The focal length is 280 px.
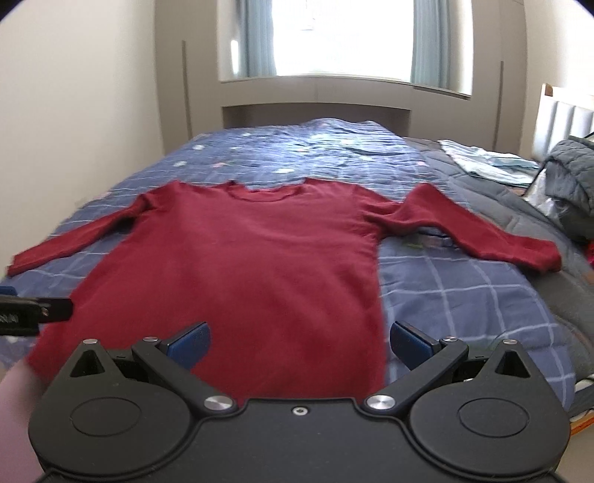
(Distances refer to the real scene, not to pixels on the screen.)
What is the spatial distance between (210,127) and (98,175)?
35.98 inches

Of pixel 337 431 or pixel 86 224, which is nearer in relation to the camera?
pixel 337 431

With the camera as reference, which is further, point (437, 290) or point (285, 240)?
point (285, 240)

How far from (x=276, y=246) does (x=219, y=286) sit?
0.104 meters

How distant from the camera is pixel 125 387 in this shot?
0.054m

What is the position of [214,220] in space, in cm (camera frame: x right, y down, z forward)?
(-14.3, -5.9, 44.0)

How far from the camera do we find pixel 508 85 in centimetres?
137.0

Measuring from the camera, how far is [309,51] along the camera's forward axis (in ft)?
6.388

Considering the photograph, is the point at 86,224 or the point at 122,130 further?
the point at 122,130

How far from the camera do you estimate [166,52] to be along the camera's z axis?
149.2 centimetres

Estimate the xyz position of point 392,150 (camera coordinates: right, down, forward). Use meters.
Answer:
(0.306, -0.353, 0.851)

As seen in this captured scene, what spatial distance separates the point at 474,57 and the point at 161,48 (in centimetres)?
233.8

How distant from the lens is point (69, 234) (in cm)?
42.7

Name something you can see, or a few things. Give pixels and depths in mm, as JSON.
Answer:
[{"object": "light folded cloth", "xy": [490, 160], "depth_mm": 957}]

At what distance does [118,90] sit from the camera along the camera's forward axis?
4.169 ft

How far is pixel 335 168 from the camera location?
0.671 metres

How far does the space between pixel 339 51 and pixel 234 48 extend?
0.899 meters

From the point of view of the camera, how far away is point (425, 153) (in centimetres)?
104.8
